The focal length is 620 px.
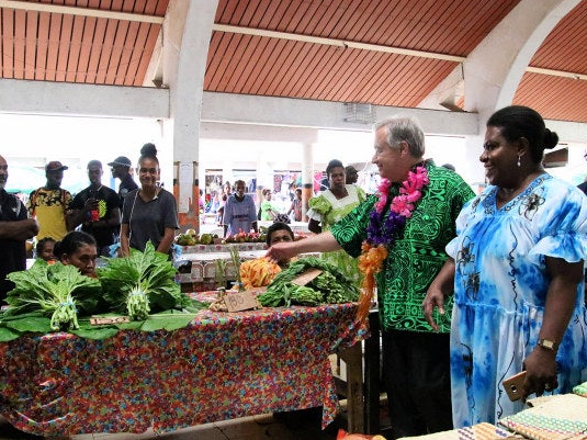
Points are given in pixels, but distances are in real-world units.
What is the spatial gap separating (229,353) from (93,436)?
1668 millimetres

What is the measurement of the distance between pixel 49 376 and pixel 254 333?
38.2 inches

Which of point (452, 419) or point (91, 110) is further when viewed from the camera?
point (91, 110)

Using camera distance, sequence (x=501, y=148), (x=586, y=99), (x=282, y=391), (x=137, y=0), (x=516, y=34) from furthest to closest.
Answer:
(x=586, y=99), (x=516, y=34), (x=137, y=0), (x=282, y=391), (x=501, y=148)

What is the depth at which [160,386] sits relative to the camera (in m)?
3.05

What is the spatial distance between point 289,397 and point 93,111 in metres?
7.87

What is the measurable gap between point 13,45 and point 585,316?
970 centimetres

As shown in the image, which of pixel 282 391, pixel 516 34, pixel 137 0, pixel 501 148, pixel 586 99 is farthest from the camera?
pixel 586 99

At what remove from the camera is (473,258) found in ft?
7.77

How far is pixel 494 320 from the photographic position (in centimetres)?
228

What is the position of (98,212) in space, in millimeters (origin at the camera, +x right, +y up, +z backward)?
(-2021, 80, -6447)

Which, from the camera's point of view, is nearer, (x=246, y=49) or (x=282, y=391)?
(x=282, y=391)

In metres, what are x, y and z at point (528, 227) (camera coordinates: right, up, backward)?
(0.84, -0.03, -2.19)

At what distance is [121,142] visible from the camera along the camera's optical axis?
13.1m

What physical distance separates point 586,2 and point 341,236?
427 inches

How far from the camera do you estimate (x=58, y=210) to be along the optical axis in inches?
252

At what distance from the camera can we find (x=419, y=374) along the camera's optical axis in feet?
9.45

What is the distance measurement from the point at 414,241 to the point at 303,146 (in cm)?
1148

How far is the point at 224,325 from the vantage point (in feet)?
10.1

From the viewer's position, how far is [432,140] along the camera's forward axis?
1576 cm

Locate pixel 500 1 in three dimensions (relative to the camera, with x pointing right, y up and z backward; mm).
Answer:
(3914, 4121, -11508)

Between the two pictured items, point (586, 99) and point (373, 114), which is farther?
point (586, 99)

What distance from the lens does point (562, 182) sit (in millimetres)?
2229
